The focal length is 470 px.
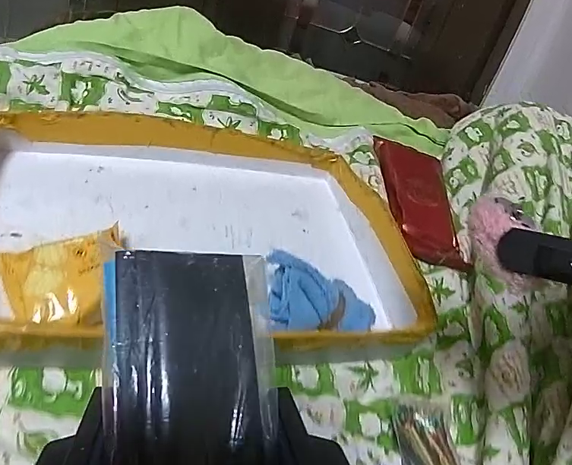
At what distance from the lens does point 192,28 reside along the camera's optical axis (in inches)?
19.51

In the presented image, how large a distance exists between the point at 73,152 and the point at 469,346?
345 mm

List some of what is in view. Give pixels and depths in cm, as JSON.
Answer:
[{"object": "yellow-rimmed white tray", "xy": [165, 132], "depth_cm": 34.8}, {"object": "blue cloth", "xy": [313, 295], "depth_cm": 28.3}, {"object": "pink brooch", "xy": [491, 231], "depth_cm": 20.0}, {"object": "yellow packet", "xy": [55, 280], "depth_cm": 21.9}]

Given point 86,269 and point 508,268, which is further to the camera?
point 86,269

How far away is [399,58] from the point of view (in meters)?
1.138

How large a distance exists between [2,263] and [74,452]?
18.7cm

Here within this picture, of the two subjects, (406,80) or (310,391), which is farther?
(406,80)

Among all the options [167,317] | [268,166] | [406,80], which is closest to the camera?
[167,317]

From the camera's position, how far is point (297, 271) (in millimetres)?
287

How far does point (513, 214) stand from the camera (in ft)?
0.669

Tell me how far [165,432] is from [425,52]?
122.8cm

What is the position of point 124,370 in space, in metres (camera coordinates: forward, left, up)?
(0.094, 0.035, -0.030)

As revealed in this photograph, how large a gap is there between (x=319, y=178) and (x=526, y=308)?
0.705 feet

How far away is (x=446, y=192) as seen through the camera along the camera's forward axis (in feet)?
1.508

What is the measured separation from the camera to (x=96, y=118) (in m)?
0.319

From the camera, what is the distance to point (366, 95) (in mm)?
567

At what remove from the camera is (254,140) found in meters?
0.378

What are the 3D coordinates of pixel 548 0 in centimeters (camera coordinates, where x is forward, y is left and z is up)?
(97.4, -71.4, 60.9)
